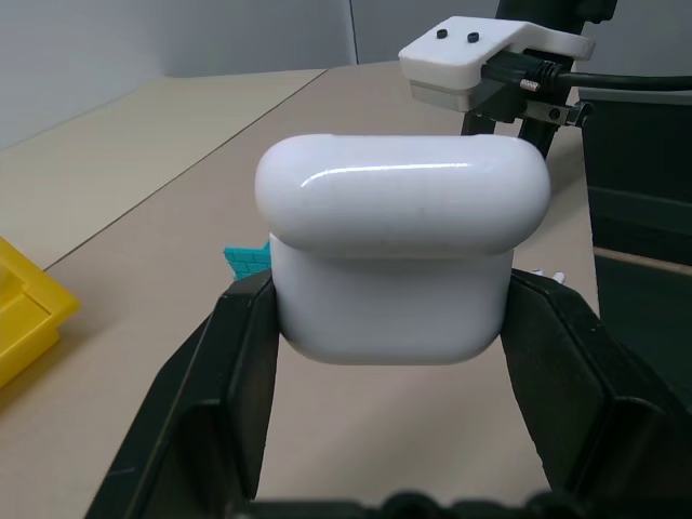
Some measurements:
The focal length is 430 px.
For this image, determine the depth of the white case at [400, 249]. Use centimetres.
7.1
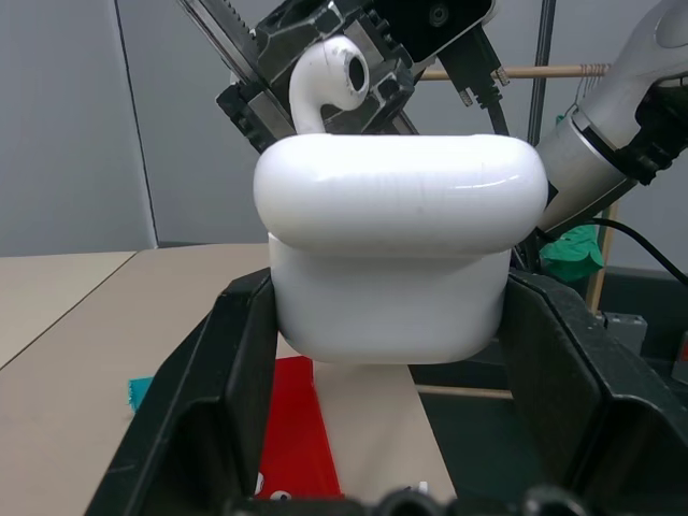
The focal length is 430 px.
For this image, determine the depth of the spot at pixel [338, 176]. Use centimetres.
7.0
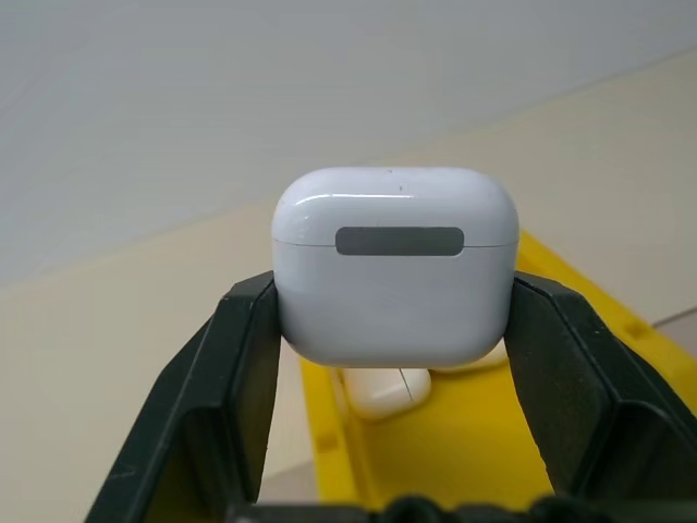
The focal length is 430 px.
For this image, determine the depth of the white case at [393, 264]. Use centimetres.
8.3
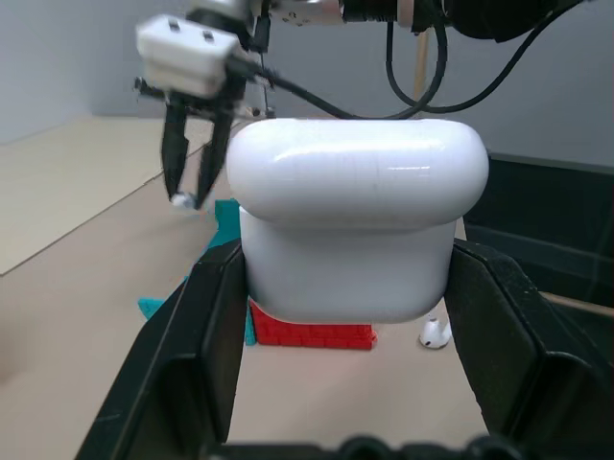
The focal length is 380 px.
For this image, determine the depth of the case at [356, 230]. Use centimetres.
8.1
